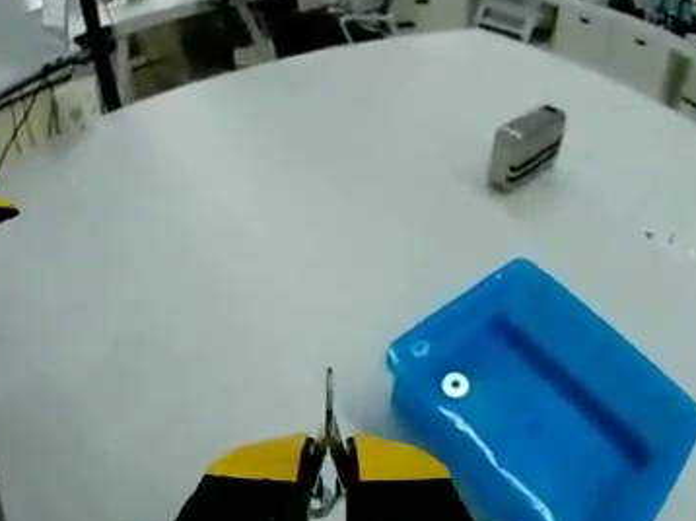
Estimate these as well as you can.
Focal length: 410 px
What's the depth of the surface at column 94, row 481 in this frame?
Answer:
0.189 m
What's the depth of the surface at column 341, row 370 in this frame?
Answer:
0.257 m
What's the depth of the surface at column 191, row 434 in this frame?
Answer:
0.220 m
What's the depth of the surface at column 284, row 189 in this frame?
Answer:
0.399 m
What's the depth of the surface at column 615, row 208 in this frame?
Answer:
0.382 m
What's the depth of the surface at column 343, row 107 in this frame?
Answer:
0.542 m
